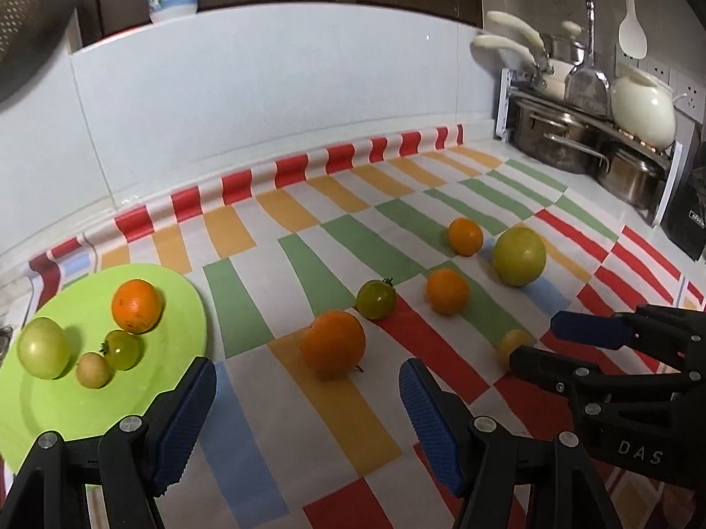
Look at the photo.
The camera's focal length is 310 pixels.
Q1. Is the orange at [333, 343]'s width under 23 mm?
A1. no

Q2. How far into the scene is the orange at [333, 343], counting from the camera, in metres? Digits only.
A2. 0.173

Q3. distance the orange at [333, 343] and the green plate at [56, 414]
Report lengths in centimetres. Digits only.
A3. 21.5

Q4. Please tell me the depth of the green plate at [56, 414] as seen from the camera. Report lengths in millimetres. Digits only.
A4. 165

